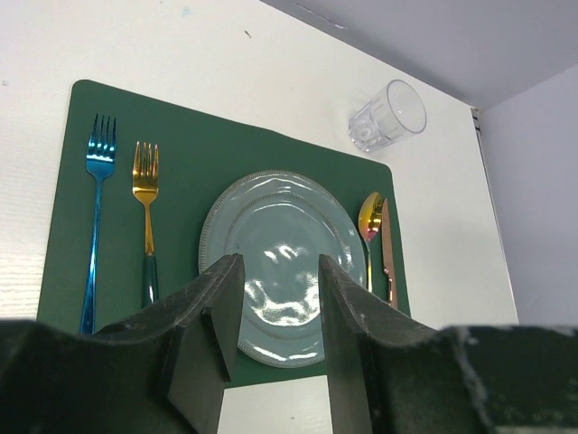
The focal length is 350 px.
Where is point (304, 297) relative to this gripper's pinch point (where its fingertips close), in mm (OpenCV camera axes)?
(18, 74, 264)

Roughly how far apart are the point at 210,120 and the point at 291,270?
19.9 centimetres

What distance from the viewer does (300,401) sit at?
38.3 centimetres

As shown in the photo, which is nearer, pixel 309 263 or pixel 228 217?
pixel 228 217

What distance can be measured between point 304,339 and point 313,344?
12mm

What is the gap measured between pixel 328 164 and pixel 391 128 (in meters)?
0.100

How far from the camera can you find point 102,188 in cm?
32.8

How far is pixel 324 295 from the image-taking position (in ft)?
0.399

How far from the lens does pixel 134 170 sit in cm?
34.5

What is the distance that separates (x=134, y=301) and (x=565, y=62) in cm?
88.9

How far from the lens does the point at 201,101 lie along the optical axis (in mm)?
414

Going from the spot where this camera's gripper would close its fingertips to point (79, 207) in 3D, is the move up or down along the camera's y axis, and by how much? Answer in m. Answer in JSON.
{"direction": "up", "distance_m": 0.028}

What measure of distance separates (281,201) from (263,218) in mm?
34

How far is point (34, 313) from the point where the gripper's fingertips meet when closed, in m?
0.243

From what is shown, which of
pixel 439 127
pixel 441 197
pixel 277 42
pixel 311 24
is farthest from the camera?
pixel 439 127

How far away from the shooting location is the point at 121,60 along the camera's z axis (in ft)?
1.225

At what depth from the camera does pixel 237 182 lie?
38.8 cm

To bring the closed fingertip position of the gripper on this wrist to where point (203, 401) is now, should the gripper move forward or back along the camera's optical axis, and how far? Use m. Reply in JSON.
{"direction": "back", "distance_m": 0.067}

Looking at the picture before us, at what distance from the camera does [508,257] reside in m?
0.768

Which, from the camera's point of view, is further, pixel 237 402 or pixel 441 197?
pixel 441 197

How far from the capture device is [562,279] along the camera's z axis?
68.5 cm

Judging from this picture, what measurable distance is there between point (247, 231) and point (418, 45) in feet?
1.714

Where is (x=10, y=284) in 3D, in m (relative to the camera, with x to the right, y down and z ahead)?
(-0.221, 0.050, 0.273)

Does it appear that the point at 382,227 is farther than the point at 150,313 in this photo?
Yes

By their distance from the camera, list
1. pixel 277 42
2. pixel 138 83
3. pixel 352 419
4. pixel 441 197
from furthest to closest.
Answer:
1. pixel 441 197
2. pixel 277 42
3. pixel 138 83
4. pixel 352 419

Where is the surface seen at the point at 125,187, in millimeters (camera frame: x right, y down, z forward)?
(-162, -32, 340)

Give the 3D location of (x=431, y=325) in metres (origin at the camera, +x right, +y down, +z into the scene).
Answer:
(0.210, 0.159, 0.534)
